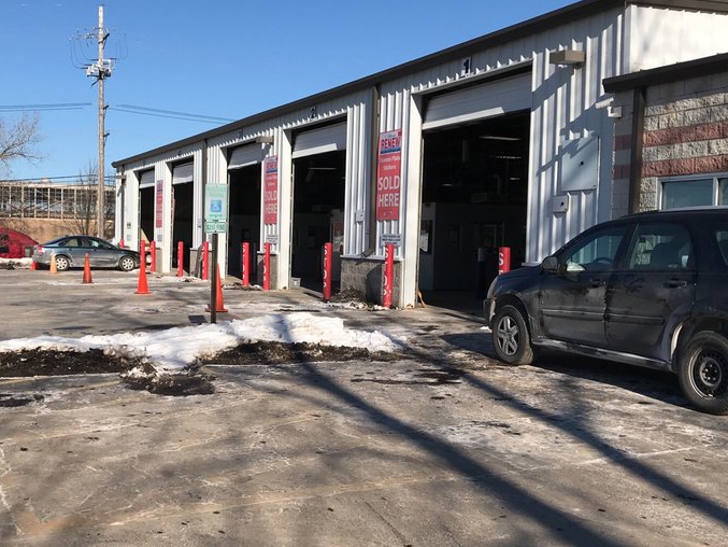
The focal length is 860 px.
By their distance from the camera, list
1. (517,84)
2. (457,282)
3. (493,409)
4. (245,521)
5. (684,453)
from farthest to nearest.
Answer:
(457,282) > (517,84) > (493,409) > (684,453) > (245,521)

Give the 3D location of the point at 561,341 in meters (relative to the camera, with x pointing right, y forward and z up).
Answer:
(2.16, 9.62, -0.75)

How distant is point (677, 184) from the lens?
12573 mm

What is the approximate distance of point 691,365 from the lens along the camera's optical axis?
793 cm

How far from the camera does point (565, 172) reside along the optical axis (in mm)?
14037

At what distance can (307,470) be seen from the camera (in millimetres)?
5794

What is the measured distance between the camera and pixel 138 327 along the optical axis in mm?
14078

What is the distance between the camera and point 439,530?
4749mm

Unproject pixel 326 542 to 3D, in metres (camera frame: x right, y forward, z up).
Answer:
(-0.20, 4.50, -1.41)

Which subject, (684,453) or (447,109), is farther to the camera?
(447,109)

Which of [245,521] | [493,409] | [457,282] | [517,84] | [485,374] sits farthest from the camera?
[457,282]

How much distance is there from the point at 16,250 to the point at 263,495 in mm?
41853

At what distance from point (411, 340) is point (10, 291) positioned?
13758 mm

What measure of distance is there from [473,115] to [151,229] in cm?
3015

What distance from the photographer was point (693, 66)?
1198cm

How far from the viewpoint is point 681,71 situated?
12.2m

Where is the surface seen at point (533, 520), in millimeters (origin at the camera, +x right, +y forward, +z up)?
(962, 4957, -1402)

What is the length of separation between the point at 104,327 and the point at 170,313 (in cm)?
268

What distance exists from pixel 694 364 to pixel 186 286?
65.3 ft

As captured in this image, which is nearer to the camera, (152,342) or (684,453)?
(684,453)

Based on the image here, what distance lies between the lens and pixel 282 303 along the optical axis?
66.6 feet

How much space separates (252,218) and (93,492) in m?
32.8
